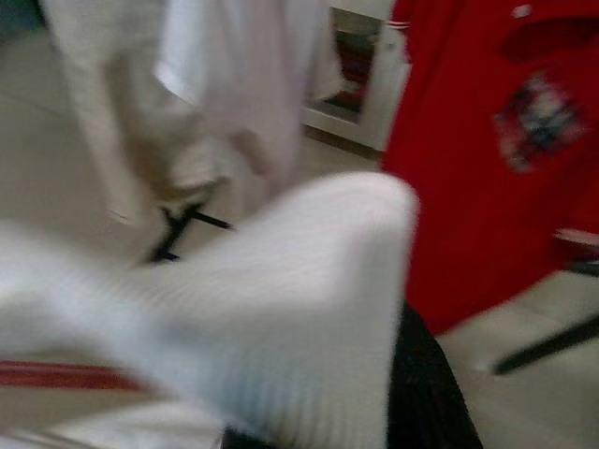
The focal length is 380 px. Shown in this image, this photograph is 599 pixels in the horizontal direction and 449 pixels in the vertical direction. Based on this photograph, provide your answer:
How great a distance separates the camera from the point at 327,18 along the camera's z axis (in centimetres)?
54.6

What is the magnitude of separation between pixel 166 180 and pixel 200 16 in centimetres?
27.3

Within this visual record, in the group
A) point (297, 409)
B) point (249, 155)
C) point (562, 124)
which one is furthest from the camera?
point (249, 155)

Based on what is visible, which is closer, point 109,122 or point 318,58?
point 109,122

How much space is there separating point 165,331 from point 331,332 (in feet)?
0.108

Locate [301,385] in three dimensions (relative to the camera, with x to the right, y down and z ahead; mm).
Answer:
(1, 28, 63)

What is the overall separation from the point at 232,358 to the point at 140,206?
0.474 m

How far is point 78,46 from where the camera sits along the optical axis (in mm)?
371

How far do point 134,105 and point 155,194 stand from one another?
0.435 feet

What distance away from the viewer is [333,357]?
0.226ft

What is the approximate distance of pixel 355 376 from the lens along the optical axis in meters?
0.067

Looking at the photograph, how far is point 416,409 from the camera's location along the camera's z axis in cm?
6.1

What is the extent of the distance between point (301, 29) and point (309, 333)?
504 millimetres

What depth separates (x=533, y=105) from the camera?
1.273 feet

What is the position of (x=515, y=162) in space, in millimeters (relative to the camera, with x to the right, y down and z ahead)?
(248, -68, 423)

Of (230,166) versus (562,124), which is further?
(230,166)

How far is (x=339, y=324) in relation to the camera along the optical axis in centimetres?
7.6

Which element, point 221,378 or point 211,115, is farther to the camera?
point 211,115

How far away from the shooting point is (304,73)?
562 millimetres

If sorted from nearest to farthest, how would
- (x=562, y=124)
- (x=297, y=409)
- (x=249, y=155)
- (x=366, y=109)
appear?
(x=297, y=409)
(x=562, y=124)
(x=249, y=155)
(x=366, y=109)

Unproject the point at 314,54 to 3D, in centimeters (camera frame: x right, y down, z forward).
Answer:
(2.6, -25.1, 56.0)

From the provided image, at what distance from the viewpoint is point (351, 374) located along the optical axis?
6.7 centimetres

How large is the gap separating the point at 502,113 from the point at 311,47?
10.76 inches
